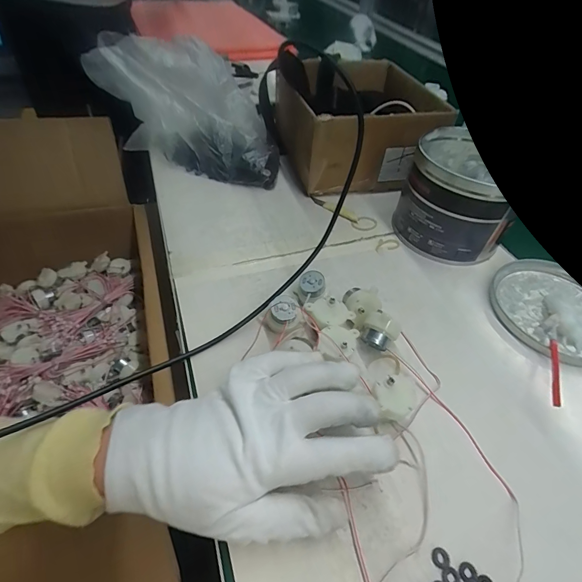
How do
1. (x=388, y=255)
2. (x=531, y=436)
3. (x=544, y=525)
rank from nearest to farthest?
(x=544, y=525) → (x=531, y=436) → (x=388, y=255)

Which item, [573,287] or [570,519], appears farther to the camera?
[573,287]

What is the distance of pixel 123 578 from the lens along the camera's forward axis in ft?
0.973

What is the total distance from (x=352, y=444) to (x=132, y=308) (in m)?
0.441

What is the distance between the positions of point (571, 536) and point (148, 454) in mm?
279

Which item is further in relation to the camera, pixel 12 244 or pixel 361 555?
pixel 12 244

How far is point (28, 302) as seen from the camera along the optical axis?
53.1 centimetres

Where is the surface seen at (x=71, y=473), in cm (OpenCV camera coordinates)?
(-12.6, 10.4, 19.9)

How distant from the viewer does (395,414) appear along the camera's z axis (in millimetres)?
253

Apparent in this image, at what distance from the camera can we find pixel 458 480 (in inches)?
9.75

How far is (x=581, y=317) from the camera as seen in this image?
13.47 inches

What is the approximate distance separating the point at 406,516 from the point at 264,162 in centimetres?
42.7

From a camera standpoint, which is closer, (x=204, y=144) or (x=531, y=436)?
(x=531, y=436)

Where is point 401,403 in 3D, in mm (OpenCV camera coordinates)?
(81, 82, 255)

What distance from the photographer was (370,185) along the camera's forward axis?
48.1 cm

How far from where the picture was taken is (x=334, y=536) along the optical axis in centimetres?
22.0

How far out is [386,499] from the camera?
0.780 ft

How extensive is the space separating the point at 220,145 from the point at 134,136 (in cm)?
15.4

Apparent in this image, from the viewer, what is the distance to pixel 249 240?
1.325 feet

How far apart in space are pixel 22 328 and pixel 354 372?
1.635ft

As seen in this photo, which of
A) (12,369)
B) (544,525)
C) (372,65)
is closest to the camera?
(544,525)

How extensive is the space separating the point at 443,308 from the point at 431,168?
151 mm

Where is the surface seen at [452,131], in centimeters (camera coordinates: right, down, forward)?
(18.7, -18.4, 40.3)
